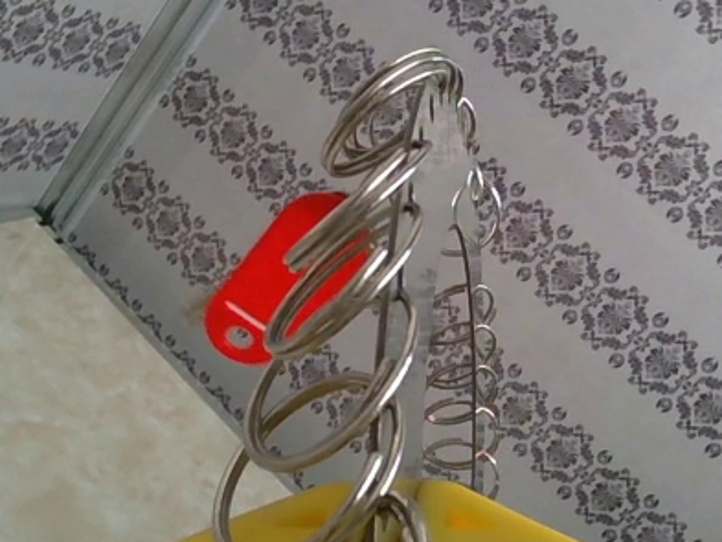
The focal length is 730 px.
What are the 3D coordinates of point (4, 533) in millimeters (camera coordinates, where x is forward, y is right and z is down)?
(507, -247, 182)

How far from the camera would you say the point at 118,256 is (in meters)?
0.863

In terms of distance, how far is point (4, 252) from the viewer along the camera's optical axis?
724 mm

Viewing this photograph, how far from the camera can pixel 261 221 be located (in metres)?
0.793

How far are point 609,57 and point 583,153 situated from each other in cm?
8.8

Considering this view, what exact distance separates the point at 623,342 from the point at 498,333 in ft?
0.388

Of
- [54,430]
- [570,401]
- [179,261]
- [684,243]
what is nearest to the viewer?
[54,430]

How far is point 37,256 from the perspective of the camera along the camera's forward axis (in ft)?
2.471

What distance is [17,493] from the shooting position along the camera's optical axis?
53.6cm

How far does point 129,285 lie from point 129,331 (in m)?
0.118

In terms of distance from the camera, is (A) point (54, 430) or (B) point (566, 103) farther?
(B) point (566, 103)

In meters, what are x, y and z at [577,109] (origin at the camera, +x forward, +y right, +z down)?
(0.658, 0.200, -0.149)

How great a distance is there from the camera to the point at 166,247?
83.9cm

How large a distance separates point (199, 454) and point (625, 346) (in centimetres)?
41.6

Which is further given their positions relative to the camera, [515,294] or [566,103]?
[515,294]

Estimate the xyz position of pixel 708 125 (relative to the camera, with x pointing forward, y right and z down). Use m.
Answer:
(0.622, 0.305, -0.128)

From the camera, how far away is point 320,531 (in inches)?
2.96

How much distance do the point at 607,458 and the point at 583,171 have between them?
0.278 meters

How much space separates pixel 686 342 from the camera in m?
0.657

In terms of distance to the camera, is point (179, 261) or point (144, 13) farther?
point (179, 261)

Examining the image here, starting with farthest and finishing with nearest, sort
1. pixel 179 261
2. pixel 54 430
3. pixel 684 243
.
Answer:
1. pixel 179 261
2. pixel 684 243
3. pixel 54 430

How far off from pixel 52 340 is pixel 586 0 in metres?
0.580

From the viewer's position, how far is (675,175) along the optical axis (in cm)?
63.7
